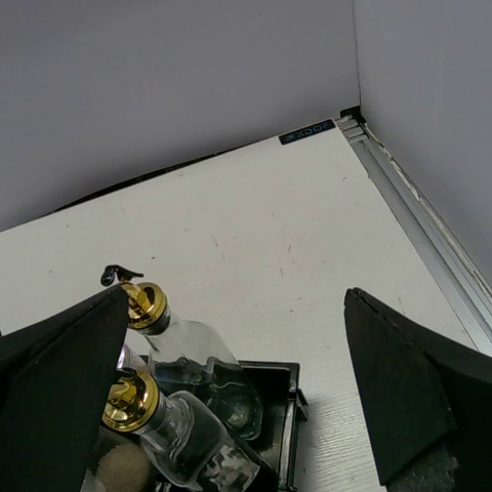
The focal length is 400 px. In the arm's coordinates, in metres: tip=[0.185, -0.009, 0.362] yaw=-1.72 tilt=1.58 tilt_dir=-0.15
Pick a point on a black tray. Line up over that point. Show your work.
Black tray: at (274, 378)
Where the gripper would land: (338, 480)
Gap right in the picture ≈ -0.052 m
Gap up in the picture ≈ 0.089 m
Picture right, in the arm's axes = (cos(yaw), sin(yaw)) = (cos(-1.72), sin(-1.72)) = (-0.149, -0.989)
Picture up, in the arm's axes = (-sin(yaw), cos(yaw)) = (0.989, -0.149)
Move = gap right × picture right + gap up × picture up = -0.052 × (-0.149, -0.989) + 0.089 × (0.989, -0.149) = (0.096, 0.038) m
Goal = tip + move = (0.185, -0.009) + (0.096, 0.038) = (0.281, 0.029) m
Length of the move = √(0.096² + 0.038²) = 0.103 m
Lined up before the move (within 0.02 m)? 0.103 ≥ 0.02, so no
